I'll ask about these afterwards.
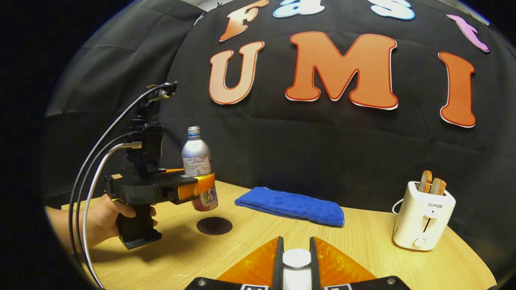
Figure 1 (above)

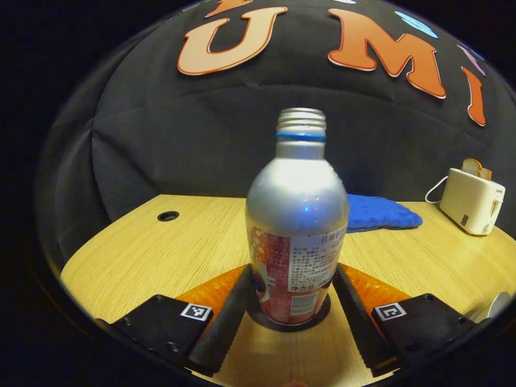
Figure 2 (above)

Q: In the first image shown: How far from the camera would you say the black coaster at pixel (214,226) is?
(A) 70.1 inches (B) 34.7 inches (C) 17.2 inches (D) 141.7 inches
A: C
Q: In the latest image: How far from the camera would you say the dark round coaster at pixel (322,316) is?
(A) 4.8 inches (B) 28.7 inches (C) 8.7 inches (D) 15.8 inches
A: A
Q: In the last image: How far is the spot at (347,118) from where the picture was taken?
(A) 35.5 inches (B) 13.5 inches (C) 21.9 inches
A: B
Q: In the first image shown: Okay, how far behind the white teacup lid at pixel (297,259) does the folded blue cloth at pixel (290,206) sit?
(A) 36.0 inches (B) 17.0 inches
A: B
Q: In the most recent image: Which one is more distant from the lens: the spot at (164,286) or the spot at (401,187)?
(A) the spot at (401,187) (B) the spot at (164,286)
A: A
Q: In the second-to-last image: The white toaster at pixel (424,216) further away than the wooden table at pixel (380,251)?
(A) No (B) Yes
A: A
